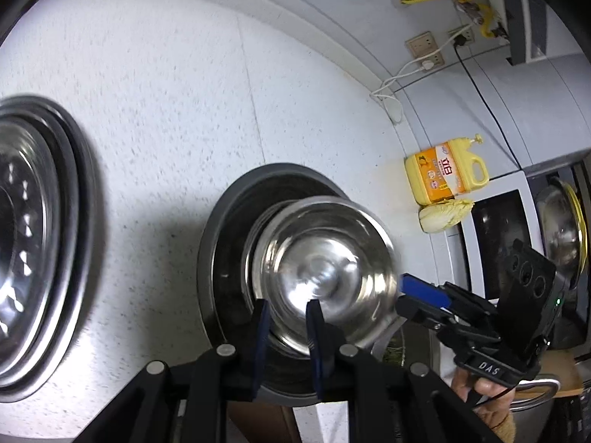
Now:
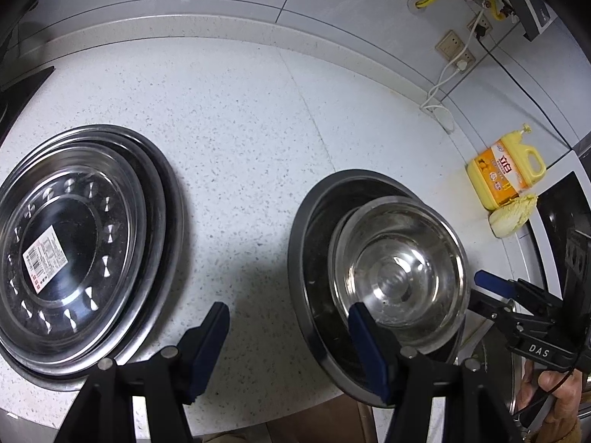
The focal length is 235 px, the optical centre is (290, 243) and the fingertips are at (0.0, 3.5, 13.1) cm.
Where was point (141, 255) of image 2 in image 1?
[56, 252]
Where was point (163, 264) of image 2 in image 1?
[77, 263]
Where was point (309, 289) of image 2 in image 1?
[220, 284]
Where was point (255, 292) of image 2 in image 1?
[168, 288]
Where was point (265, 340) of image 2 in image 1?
[179, 338]
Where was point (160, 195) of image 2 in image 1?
[74, 184]
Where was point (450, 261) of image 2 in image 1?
[382, 263]
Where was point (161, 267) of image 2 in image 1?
[75, 265]
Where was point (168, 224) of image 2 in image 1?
[80, 218]
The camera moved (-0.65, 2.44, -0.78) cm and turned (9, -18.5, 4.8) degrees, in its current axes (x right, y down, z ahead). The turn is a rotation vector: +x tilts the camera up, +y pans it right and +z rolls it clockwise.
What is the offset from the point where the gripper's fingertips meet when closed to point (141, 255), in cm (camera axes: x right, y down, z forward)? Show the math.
In image 1: (56, 252)
Lens distortion: too large to triangulate
Depth by eye ≈ 12.6 cm
Right of the camera ≈ -9.3 cm
Down from the camera ≈ 0.7 cm
Offset = (right, down, depth) - fingertips = (-9.3, 0.7, 12.6) - (0.0, 3.5, 13.1) = (-9.3, -2.8, -0.5) cm
Between the fingers? no
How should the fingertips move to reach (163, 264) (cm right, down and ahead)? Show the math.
In image 1: (77, 263)
Lens distortion: too large to triangulate
Depth by eye ≈ 13.2 cm
Right of the camera ≈ -7.9 cm
Down from the camera ≈ 1.3 cm
Offset = (right, down, depth) - fingertips = (-7.9, 1.3, 13.2) - (0.0, 3.5, 13.1) = (-7.9, -2.2, 0.1) cm
Between the fingers? no
